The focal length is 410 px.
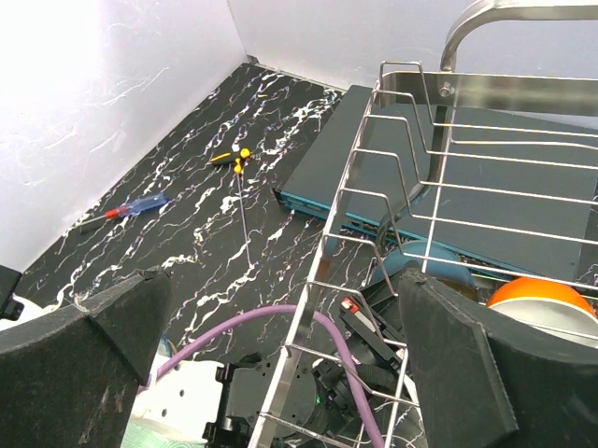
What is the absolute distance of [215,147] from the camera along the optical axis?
84.3 cm

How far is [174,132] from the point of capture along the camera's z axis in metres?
0.896

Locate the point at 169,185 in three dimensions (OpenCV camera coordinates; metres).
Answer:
(-0.258, -0.077, 0.808)

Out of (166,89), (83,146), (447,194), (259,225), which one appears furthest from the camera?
(166,89)

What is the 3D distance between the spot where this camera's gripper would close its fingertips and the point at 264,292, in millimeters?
497

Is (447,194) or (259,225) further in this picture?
(259,225)

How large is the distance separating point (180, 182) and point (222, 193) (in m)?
0.102

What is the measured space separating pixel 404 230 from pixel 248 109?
473mm

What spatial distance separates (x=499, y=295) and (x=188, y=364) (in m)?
0.331

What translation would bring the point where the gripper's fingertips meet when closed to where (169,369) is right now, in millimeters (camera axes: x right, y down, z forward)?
(-96, 96, 171)

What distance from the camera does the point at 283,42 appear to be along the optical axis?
897 mm

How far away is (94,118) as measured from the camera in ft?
2.485

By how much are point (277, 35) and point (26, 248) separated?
66.5 centimetres

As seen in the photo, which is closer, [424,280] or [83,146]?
[424,280]

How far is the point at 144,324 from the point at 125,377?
0.057 feet

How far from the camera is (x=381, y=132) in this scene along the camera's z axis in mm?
717

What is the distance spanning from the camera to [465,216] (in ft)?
1.944

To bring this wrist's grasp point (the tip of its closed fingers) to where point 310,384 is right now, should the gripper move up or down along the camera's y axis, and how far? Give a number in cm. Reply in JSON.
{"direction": "down", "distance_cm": 9.4}

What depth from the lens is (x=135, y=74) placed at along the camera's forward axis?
31.10 inches

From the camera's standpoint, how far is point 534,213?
22.53 inches

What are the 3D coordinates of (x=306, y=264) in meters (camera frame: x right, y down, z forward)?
(0.013, 0.065, 0.648)

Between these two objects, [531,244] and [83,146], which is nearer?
[531,244]

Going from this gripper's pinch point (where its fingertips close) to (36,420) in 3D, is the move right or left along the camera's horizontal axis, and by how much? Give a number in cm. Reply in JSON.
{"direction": "left", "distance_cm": 4.2}

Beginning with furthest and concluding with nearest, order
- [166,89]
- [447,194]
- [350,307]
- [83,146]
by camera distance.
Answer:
[166,89] > [83,146] > [447,194] > [350,307]

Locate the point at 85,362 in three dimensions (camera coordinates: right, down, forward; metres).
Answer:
(-0.048, 0.031, 0.091)

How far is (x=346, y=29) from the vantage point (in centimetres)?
77.6

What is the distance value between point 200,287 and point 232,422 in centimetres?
35.2
